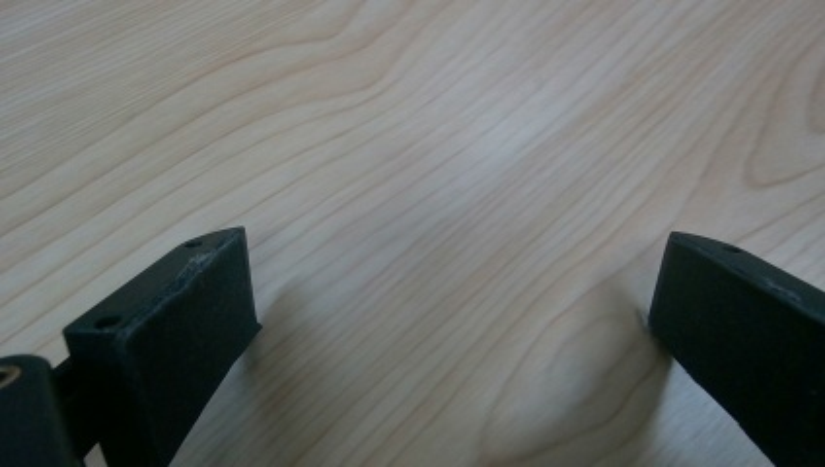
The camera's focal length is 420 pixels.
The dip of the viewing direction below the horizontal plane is 67 degrees.
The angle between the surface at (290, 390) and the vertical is 90 degrees.
